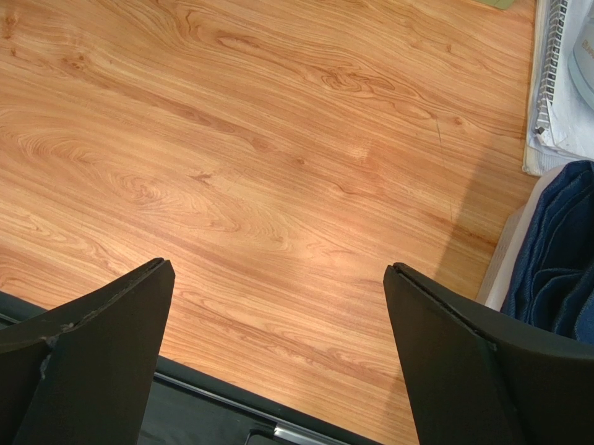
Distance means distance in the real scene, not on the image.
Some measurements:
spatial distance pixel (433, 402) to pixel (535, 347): 4.1 cm
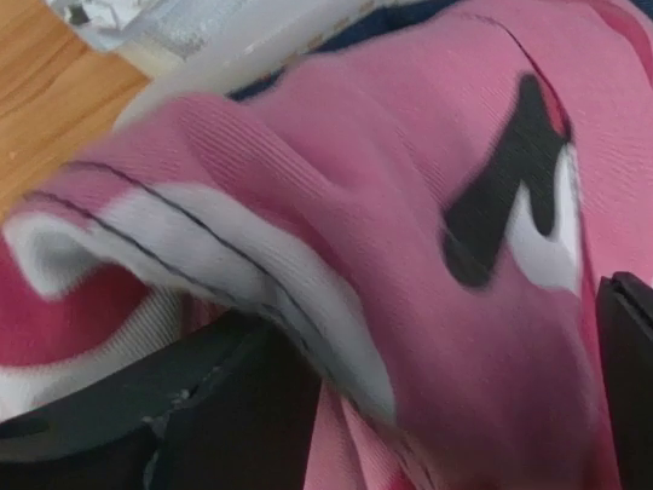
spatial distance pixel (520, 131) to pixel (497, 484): 6.7 cm
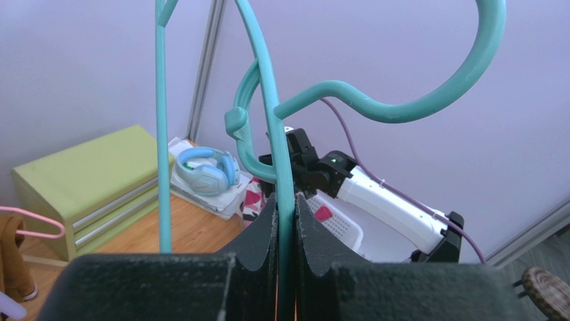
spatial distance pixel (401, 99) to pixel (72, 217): 76.7 cm
